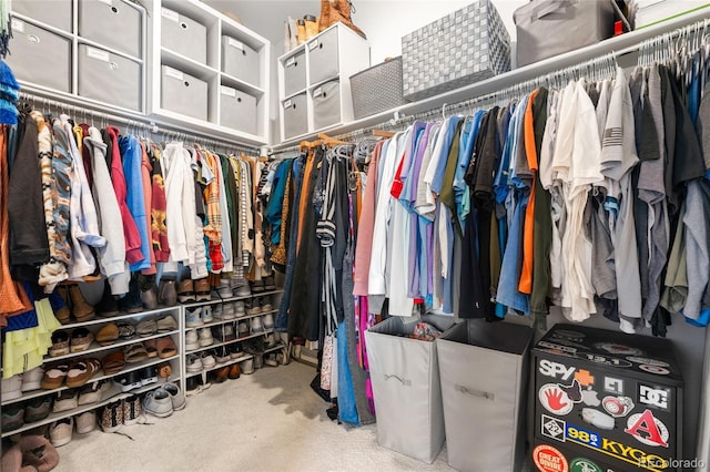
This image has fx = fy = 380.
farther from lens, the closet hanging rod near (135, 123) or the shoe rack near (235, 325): shoe rack
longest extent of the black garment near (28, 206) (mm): 642
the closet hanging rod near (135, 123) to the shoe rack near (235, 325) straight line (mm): 1406
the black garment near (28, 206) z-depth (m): 1.48
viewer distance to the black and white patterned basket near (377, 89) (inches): 85
